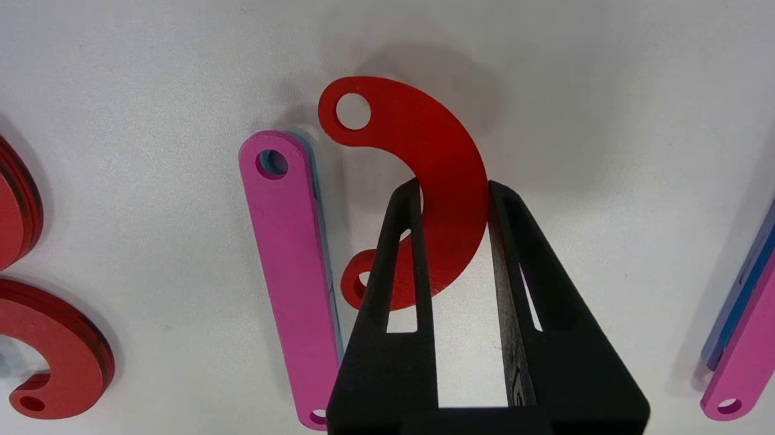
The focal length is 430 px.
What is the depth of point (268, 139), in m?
0.123
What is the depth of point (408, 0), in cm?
11.6
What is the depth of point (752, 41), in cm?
12.0
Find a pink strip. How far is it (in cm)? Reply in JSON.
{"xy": [281, 201], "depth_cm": 13.3}
